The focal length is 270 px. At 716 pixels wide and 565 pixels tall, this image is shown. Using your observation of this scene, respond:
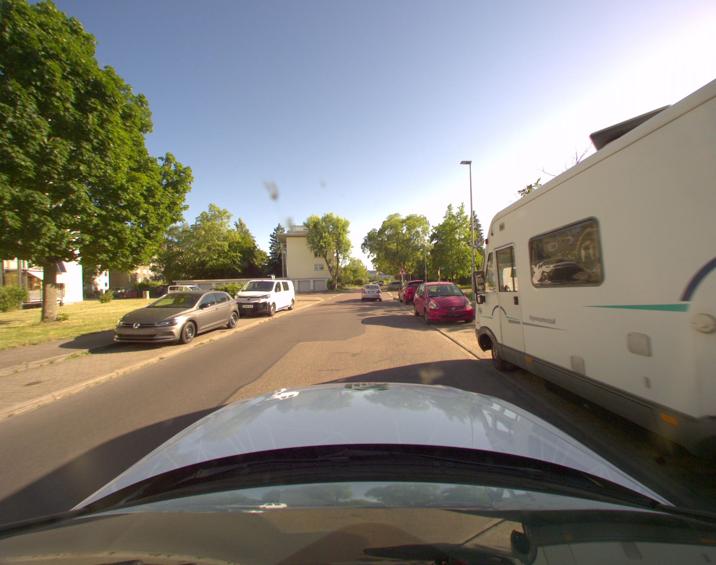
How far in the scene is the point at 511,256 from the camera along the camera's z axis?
3.76 meters

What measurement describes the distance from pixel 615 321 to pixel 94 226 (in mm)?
13874

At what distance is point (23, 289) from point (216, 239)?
42.1 meters

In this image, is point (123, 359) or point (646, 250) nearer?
point (646, 250)

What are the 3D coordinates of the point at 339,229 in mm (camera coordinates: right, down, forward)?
(-4659, -10098, 52988)

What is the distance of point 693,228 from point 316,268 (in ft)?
194

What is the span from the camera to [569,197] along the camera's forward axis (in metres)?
2.65

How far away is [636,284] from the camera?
2.05 meters

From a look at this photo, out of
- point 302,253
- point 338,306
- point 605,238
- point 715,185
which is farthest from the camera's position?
point 302,253

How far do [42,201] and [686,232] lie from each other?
13.4m

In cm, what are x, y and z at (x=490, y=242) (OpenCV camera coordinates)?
(208, -62, 438)

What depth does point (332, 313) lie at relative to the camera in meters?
14.2

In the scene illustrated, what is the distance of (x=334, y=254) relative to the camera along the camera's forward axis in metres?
58.3

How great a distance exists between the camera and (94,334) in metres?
8.41

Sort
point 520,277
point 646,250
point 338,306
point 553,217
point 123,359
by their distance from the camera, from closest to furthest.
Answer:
1. point 646,250
2. point 553,217
3. point 520,277
4. point 123,359
5. point 338,306

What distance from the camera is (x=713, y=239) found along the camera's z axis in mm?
1572

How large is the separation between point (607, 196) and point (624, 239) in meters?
0.39

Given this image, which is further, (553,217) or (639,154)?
(553,217)

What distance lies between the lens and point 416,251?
56410 mm

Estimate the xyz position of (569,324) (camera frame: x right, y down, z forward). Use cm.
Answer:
(212, 45, 276)

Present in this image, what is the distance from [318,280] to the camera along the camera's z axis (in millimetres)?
53206

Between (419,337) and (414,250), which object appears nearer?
(419,337)

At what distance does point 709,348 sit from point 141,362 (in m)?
8.31
